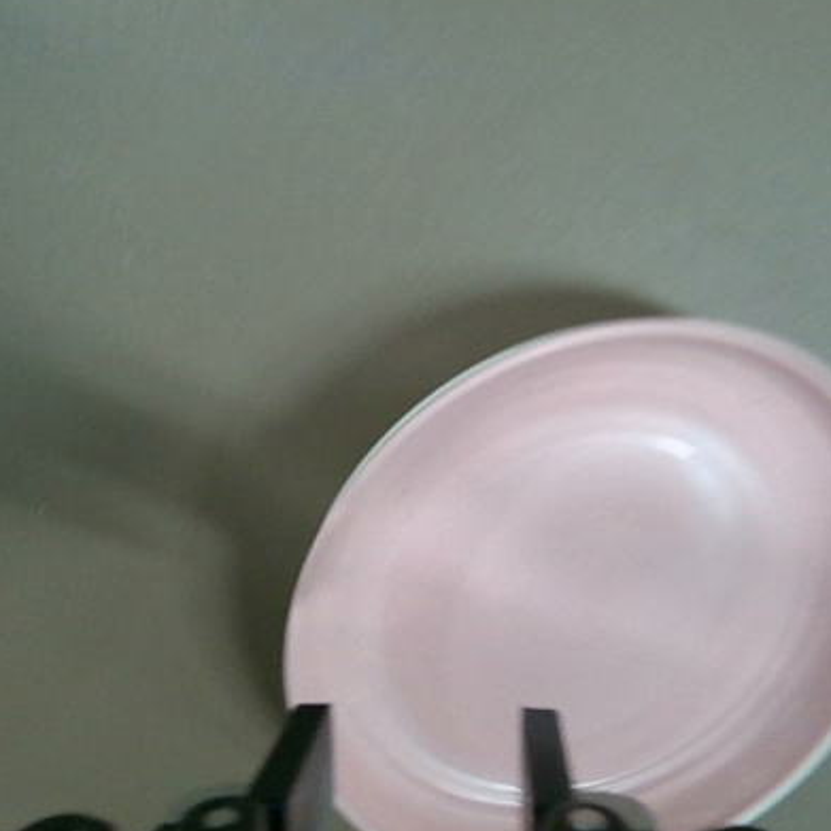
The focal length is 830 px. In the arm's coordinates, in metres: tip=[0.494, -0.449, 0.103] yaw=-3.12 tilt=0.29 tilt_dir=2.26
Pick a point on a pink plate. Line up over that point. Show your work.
Pink plate: at (636, 528)
Where the gripper would land: (388, 596)
Error right in the image: about 0.080 m
Error up in the image: about 0.011 m
Image right, in the arm's axes = (cos(yaw), sin(yaw)) = (cos(-3.12), sin(-3.12)) = (-1.000, -0.022)
Image up, in the arm's axes = (-sin(yaw), cos(yaw)) = (0.022, -1.000)
Move = error right * image right + error up * image up = 0.080 * (-1.000, -0.022) + 0.011 * (0.022, -1.000) = (-0.080, -0.013) m
New position = tip + move = (0.494, -0.449) + (-0.080, -0.013) = (0.414, -0.462) m
Distance to move = sqrt((-0.080)^2 + (-0.013)^2) = 0.081 m
Lined up before the move (within 0.02 m)? 0.081 >= 0.02, so no
